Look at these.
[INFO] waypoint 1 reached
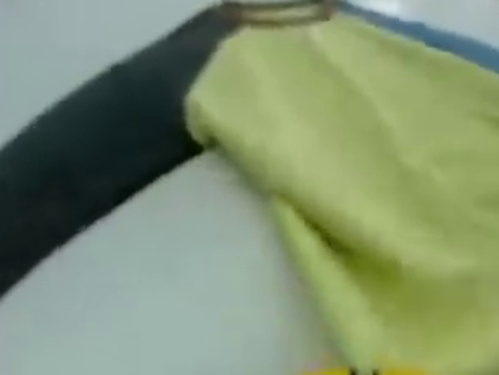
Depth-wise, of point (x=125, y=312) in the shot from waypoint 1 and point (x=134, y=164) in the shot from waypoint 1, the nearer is point (x=125, y=312) in the shot from waypoint 1.
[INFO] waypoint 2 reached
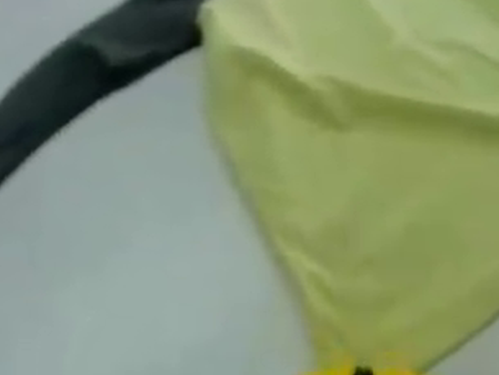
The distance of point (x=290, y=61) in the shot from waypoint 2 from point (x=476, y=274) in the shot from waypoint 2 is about 15.2 cm.
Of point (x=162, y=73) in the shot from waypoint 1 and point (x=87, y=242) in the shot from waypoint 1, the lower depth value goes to point (x=87, y=242) in the shot from waypoint 1.
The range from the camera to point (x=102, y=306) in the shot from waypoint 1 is 15.6 cm.
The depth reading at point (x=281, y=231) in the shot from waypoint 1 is 18.2 cm.
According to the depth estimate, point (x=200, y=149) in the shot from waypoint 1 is 22.1 cm from the camera.
